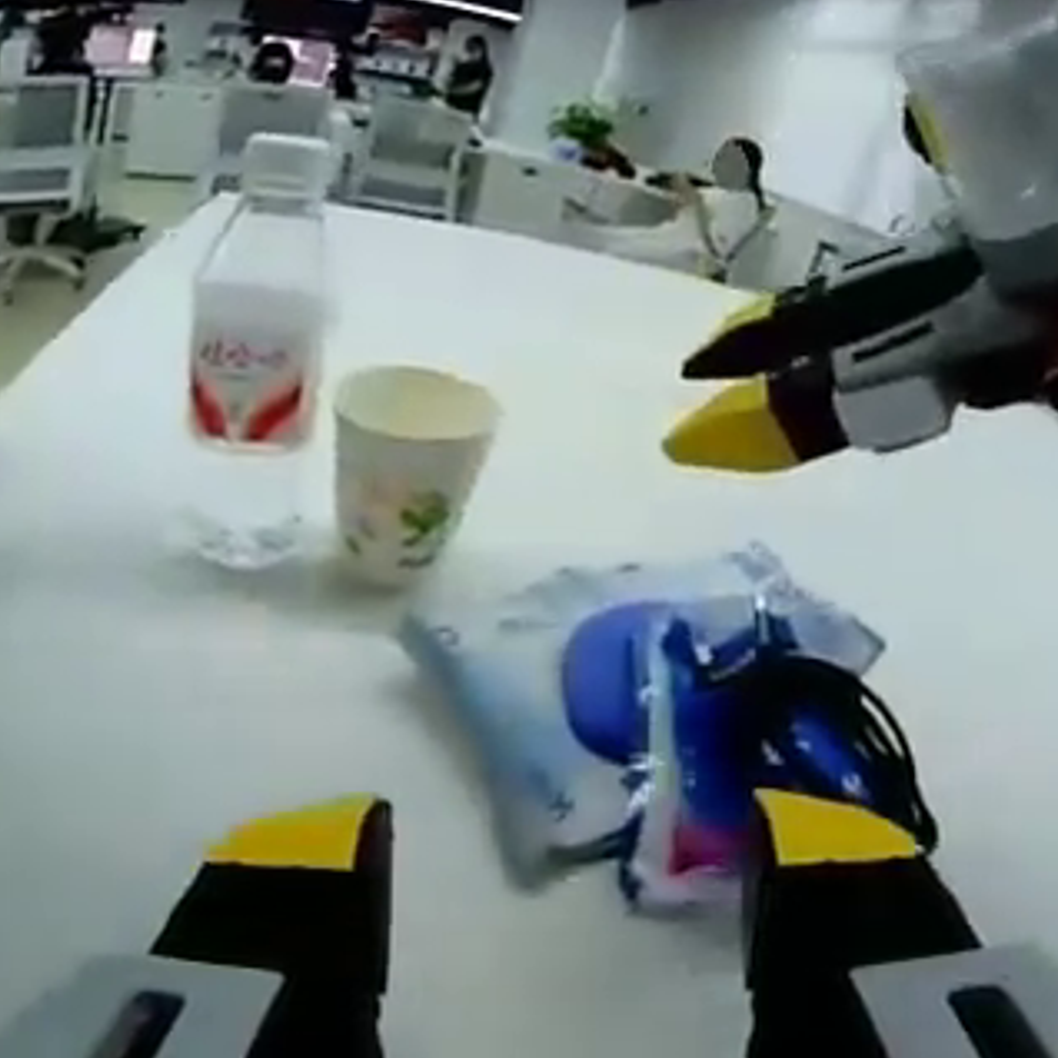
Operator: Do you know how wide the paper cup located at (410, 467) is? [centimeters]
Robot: 5.6 centimeters.
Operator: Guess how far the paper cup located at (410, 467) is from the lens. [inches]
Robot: 10.4 inches.
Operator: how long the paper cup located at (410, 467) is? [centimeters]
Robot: 9.5 centimeters.
